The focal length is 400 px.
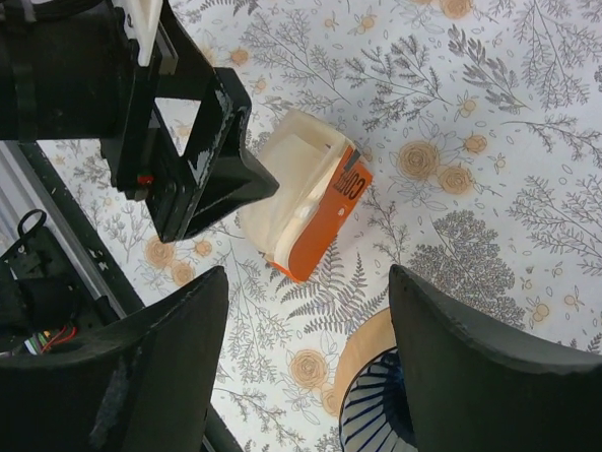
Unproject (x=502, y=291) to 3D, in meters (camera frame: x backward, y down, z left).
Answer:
(-0.362, 0.060, -0.186)

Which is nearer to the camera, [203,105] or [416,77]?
[203,105]

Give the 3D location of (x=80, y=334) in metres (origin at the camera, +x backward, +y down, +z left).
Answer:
(-0.475, 0.129, 0.262)

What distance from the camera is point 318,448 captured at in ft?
1.310

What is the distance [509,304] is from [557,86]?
0.679ft

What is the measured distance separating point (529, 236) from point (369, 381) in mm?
239

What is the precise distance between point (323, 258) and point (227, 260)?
108 mm

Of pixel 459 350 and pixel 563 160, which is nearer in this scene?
pixel 459 350

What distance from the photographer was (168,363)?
0.089m

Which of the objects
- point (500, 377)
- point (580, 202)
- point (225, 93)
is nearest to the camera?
point (500, 377)

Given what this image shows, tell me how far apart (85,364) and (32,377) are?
0.015m

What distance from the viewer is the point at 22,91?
0.155 m

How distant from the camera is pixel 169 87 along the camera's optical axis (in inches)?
10.67

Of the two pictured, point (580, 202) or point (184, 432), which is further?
point (580, 202)

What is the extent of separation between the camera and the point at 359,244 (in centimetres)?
40.2

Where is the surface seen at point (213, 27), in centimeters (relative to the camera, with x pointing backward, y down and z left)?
(-46.6, -23.2, 10.2)

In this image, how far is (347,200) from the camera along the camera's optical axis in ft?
1.276

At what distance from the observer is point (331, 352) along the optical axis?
402 mm

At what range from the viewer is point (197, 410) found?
11.0 centimetres

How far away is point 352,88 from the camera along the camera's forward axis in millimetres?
414

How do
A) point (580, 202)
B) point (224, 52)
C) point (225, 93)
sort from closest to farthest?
point (225, 93) → point (580, 202) → point (224, 52)

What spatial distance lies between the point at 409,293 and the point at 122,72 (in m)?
0.150

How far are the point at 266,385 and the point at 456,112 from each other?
338 millimetres
